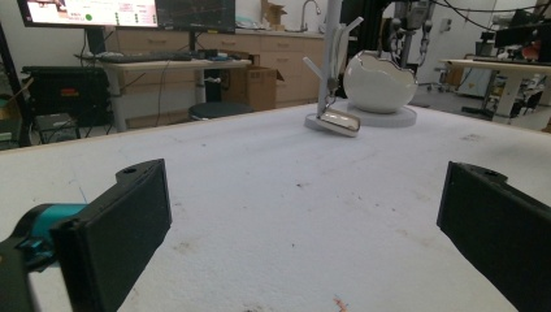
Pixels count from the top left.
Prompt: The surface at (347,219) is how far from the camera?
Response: Around 23.3 cm

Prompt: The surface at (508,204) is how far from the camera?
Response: Around 6.8 cm

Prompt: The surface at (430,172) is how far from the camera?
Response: Around 32.7 cm

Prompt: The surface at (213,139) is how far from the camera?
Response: Around 39.6 cm

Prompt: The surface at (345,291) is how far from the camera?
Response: Around 16.5 cm

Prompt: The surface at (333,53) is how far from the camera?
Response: Around 42.5 cm

